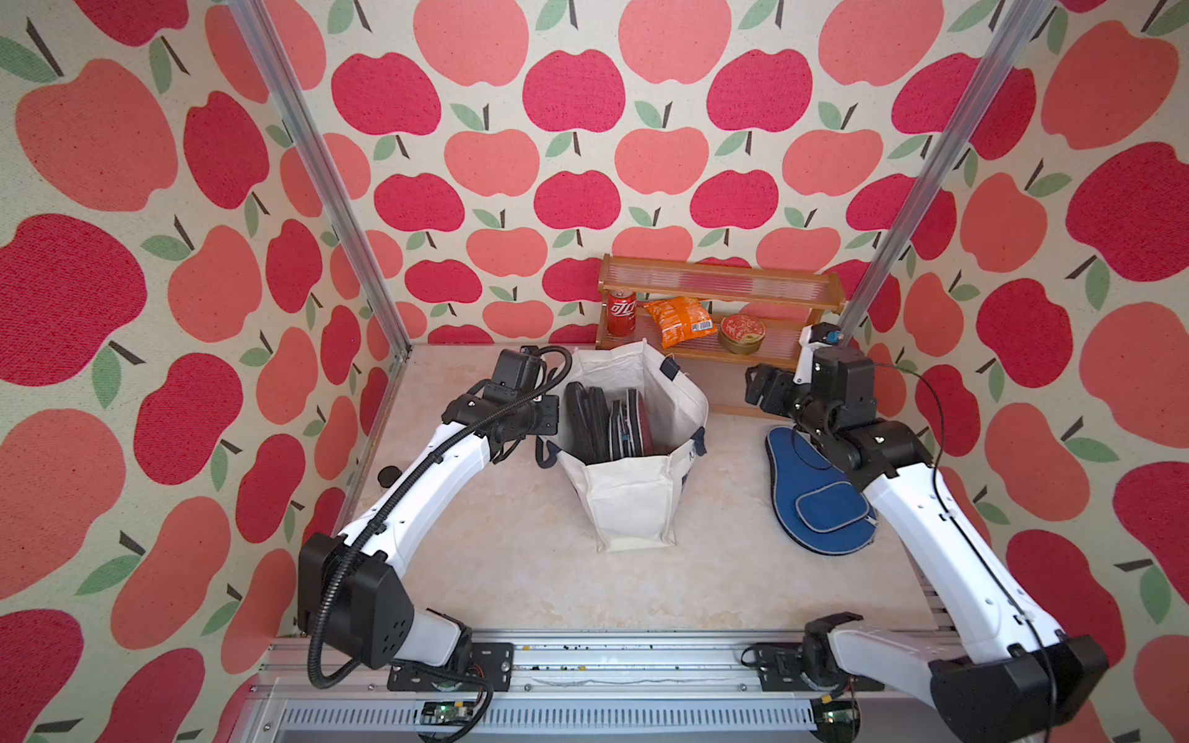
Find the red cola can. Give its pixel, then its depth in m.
(622, 304), 0.964 m
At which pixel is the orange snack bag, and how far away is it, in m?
(683, 319), 1.013 m
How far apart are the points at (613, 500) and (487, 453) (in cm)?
29.4
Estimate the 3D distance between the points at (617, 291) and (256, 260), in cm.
64.1
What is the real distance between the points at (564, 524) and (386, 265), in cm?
73.6
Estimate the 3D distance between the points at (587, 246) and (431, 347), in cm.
53.5
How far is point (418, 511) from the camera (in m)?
0.466
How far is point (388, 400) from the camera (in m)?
1.184
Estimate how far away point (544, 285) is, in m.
1.127
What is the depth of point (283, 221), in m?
0.806
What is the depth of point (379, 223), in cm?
99.7
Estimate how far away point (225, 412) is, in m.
0.675
